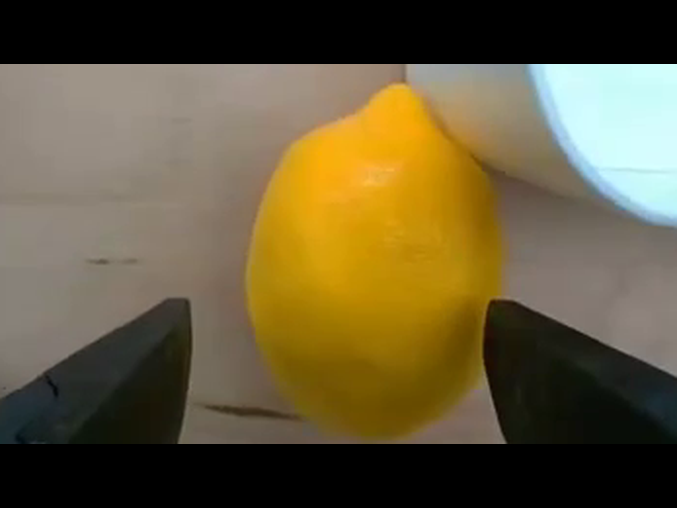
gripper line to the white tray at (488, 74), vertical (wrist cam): 41 mm up
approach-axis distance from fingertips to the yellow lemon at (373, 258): 10 mm
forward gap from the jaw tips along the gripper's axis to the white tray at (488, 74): 15 mm
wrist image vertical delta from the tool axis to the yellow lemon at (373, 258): 9 mm up
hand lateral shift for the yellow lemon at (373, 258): 10 mm right
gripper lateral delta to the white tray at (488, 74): 29 mm right
